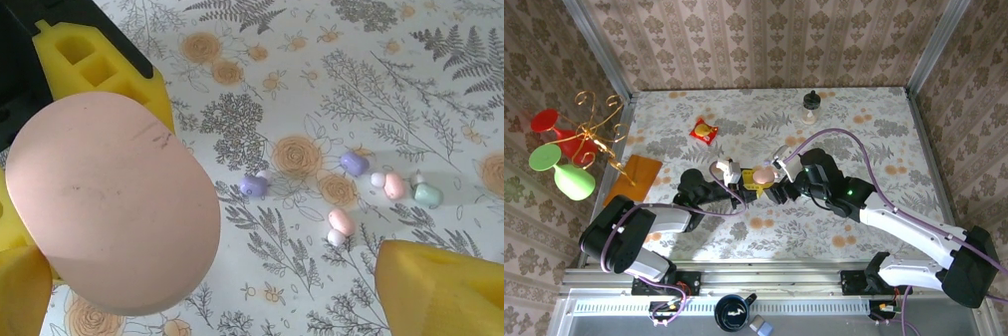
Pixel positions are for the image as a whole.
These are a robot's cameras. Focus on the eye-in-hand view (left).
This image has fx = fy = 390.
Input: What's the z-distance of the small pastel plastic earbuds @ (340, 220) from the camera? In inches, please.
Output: Maybe 11.3 inches.
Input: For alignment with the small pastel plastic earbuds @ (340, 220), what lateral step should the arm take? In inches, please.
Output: I'd say 3.9 inches to the right.
